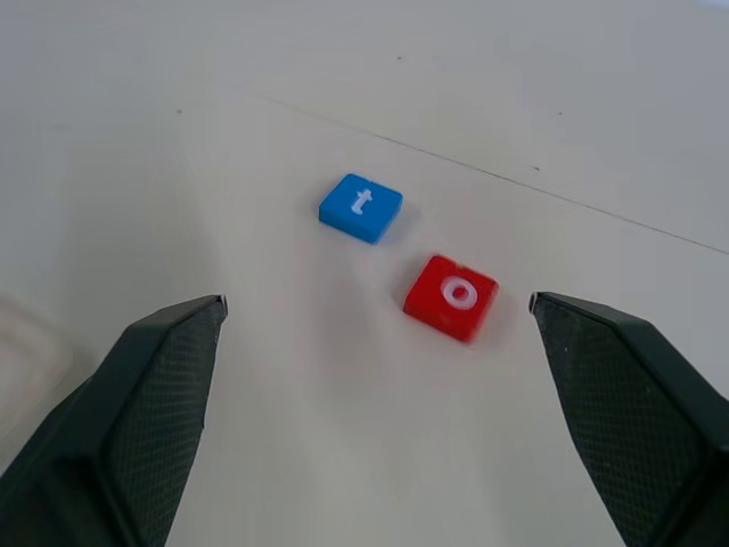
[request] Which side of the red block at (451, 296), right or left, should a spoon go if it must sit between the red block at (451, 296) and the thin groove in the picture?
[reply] right
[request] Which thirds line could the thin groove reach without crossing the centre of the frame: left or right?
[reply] right
